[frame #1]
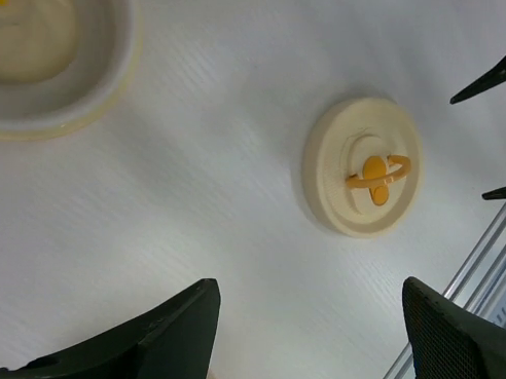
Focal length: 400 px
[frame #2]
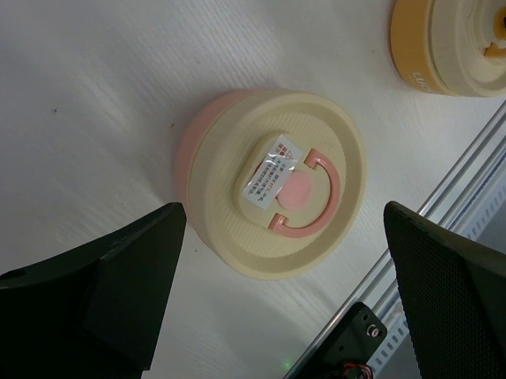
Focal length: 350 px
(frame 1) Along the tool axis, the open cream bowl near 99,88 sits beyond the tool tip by 4 inches.
